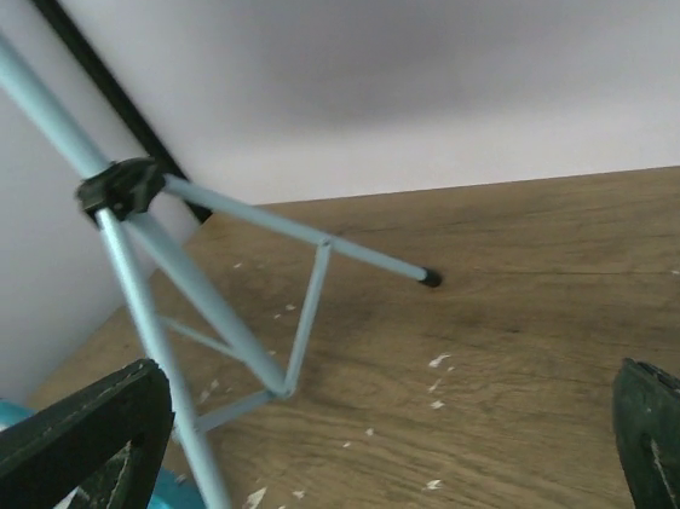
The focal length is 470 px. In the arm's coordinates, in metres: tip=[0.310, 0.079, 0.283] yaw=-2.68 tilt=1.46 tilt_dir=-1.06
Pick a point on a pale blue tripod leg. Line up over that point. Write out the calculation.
Pale blue tripod leg: pixel (162, 248)
Spot straight below the gripper: below the picture
Offset right in the picture ≈ -0.199 m
Offset up in the picture ≈ 0.213 m
Picture right, in the arm's axes = (cos(yaw), sin(yaw)) = (cos(-2.68), sin(-2.68)) = (-0.895, -0.445)
Picture up, in the arm's axes = (-sin(yaw), cos(yaw)) = (0.445, -0.895)
Move = offset right × picture right + offset up × picture up = -0.199 × (-0.895, -0.445) + 0.213 × (0.445, -0.895) = (0.273, -0.102) m
Target = tip + move = (0.310, 0.079) + (0.273, -0.102) = (0.583, -0.023) m
Distance to move = √(0.273² + (-0.102)²) = 0.291 m
Lined up before moving (within 0.02 m)? 0.291 ≥ 0.02, so no
